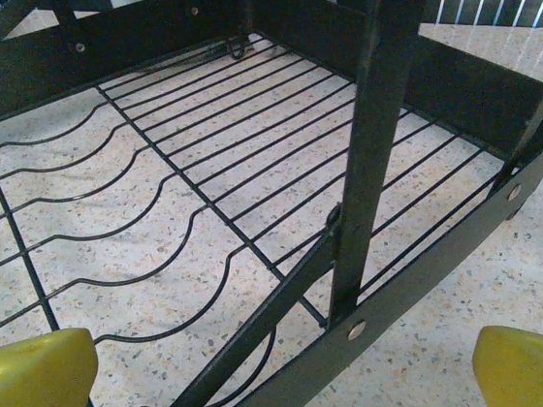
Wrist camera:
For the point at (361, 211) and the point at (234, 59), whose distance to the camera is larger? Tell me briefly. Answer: The point at (234, 59) sits farther back.
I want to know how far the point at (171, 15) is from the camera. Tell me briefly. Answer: Close to 11.9 in.
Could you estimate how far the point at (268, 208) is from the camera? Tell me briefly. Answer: Approximately 9.1 in.
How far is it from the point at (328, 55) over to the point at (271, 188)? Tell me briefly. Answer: Around 4.9 in, point to point.
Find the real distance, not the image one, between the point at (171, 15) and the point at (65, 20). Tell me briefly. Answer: ~3.1 in
